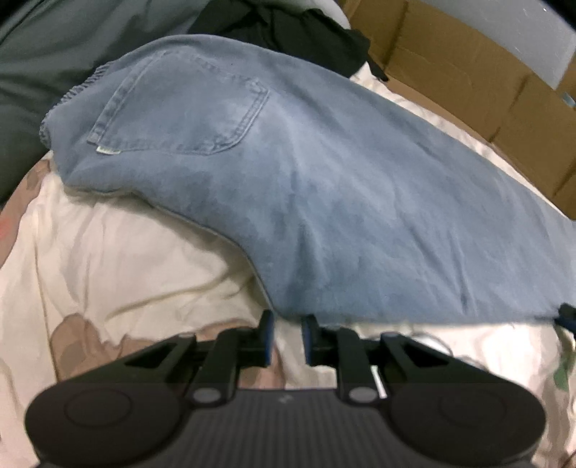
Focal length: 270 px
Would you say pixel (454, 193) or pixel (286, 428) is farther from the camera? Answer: pixel (454, 193)
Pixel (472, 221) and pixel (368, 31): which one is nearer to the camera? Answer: pixel (472, 221)
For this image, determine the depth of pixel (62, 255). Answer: approximately 18.3 cm
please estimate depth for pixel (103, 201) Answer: approximately 21.0 cm
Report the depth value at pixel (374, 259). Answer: approximately 21.5 cm
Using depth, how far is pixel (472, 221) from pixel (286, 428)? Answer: approximately 30.1 cm
